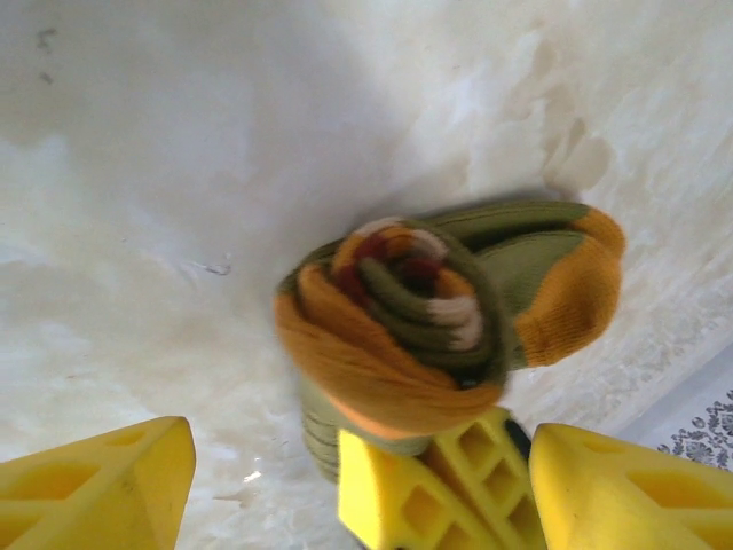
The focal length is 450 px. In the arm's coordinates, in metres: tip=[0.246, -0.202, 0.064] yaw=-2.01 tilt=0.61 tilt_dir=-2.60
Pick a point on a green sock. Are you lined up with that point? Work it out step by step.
Green sock: pixel (447, 309)
Spot straight below the gripper: (269, 288)
Gap right in the image ≈ 0.029 m
Gap up in the image ≈ 0.013 m, after correcting for the viewing angle (in raw pixels, the point is below the landing spot)
Image right, in the arm's axes = (cos(yaw), sin(yaw)) = (cos(-2.01), sin(-2.01)) = (-0.425, -0.905)
Image up, in the arm's axes = (-sin(yaw), cos(yaw)) = (0.905, -0.425)
Move = gap right × image right + gap up × image up = 0.029 × (-0.425, -0.905) + 0.013 × (0.905, -0.425) = (-0.001, -0.032) m
Goal = tip + move = (0.246, -0.202) + (-0.001, -0.032) = (0.245, -0.234) m
Distance to move = √((-0.001)² + (-0.032)²) = 0.032 m
Lined up (within 0.02 m)? 0.032 ≥ 0.02, so no
